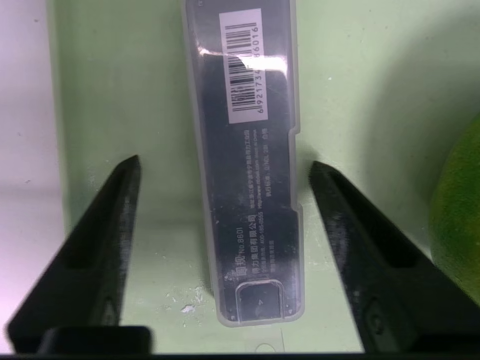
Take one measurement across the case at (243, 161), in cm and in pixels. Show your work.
Real span ≈ 3.4 cm
Edges: (199, 163), (296, 160)
Span in pixels = √((296 - 199)² + (163 - 160)²) = 97 px
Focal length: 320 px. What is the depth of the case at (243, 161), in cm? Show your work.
Distance = focal length × real span / span in pixels = 320 × 3.4 / 97 = 11.2 cm
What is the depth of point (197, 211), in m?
0.133
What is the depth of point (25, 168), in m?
0.131
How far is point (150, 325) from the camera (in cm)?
14.8
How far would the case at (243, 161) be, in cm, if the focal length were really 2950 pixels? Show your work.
Distance = focal length × real span / span in pixels = 2950 × 3.4 / 97 = 103.4 cm
